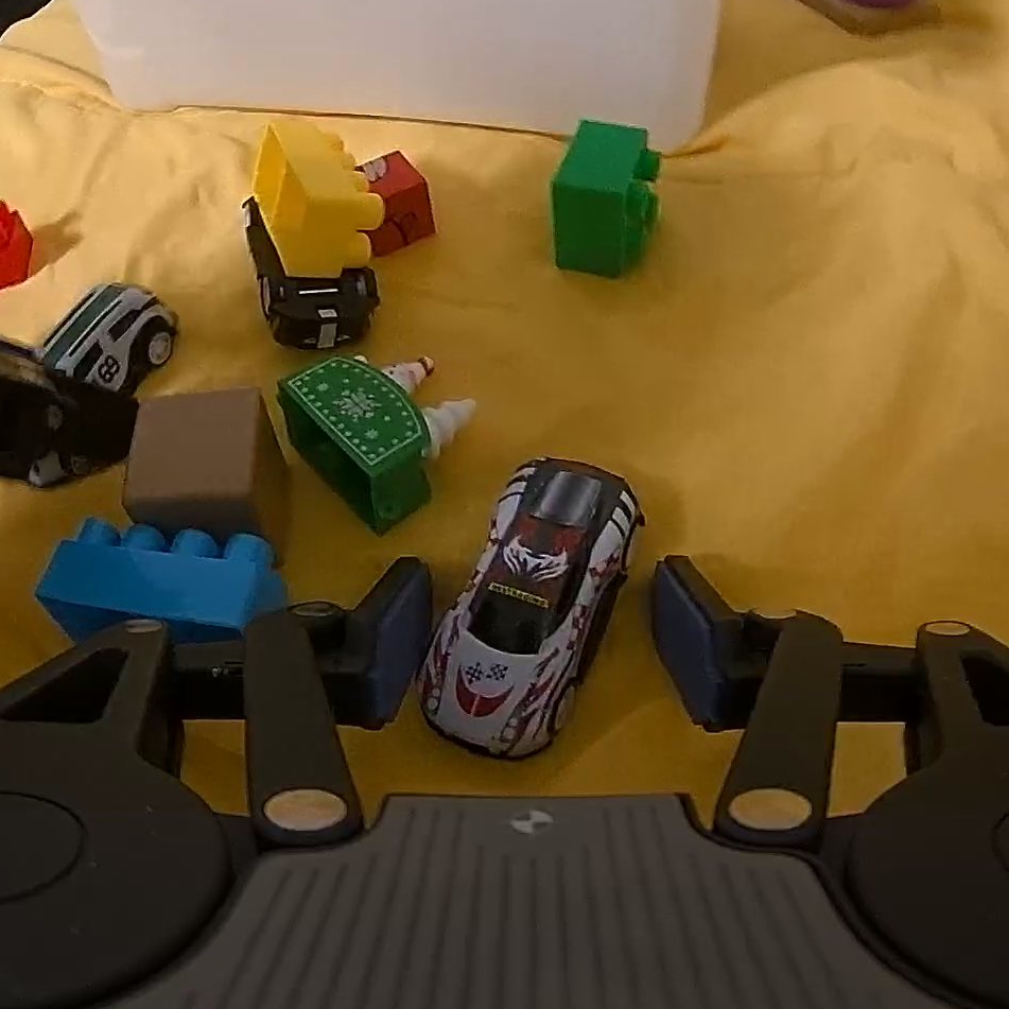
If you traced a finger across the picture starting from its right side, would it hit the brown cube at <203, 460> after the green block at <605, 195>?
Yes
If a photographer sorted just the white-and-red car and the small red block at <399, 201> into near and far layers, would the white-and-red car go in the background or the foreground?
The foreground
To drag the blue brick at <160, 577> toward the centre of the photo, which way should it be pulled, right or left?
Right
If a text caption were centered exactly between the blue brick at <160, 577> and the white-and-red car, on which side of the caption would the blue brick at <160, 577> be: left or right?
Left
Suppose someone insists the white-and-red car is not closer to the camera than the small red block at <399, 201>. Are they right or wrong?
Wrong
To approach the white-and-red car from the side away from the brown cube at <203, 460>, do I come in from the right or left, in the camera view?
Right
